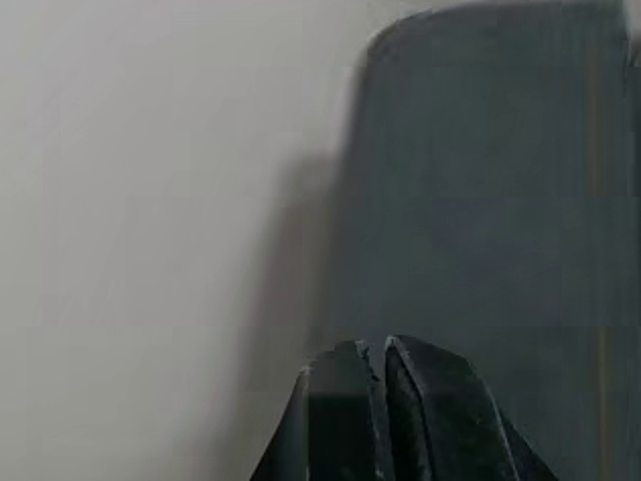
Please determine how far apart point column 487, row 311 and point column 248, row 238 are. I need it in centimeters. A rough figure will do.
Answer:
8
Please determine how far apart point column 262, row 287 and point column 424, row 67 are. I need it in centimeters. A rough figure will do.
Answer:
6
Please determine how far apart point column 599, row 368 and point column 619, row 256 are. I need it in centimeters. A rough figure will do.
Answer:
2
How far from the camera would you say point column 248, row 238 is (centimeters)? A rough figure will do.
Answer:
17
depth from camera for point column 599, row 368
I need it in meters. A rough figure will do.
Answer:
0.10
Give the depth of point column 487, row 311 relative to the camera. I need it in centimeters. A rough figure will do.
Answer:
10
